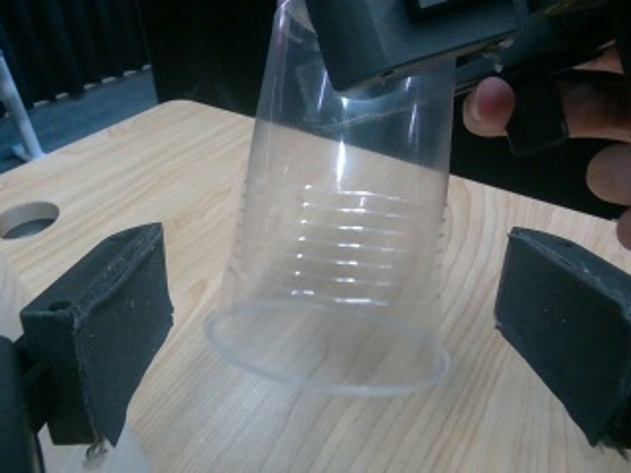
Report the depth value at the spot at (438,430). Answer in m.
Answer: Roughly 0.206 metres.
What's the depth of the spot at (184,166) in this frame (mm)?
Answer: Looks like 394 millimetres.
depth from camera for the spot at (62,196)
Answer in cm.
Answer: I'd estimate 35.0 centimetres.
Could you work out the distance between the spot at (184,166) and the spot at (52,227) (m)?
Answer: It's about 0.125 metres.
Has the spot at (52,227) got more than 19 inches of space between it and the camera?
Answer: no
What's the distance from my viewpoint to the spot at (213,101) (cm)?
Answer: It's about 138.5 centimetres away.
